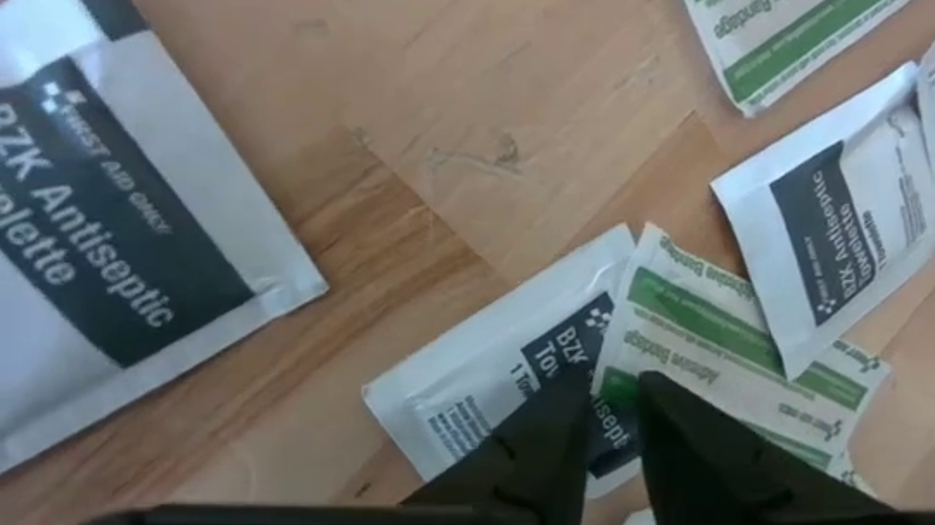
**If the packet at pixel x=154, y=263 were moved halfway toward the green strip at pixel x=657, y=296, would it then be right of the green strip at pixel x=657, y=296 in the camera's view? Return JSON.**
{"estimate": "no"}

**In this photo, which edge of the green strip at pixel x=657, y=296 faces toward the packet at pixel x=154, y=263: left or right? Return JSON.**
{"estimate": "left"}

